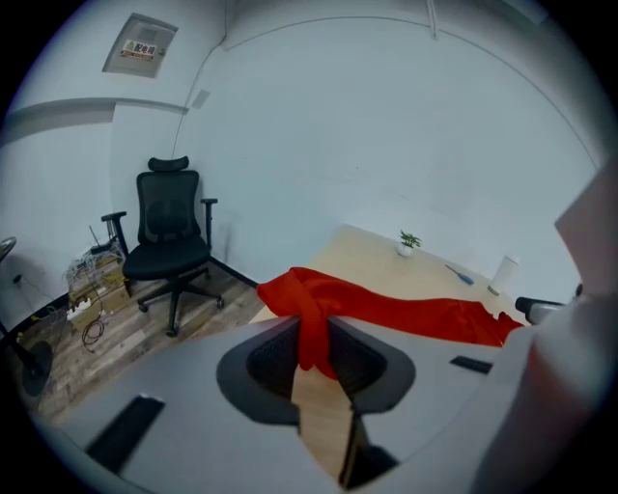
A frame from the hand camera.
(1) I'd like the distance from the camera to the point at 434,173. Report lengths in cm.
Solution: 52.1 centimeters
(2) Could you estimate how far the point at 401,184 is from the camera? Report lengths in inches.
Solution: 23.7 inches
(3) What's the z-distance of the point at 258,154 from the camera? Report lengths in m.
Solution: 0.807 meters
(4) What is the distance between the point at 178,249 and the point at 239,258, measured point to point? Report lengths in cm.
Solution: 50.1 centimeters
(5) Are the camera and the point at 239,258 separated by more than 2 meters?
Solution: no
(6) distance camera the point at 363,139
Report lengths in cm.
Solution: 59.0 centimeters
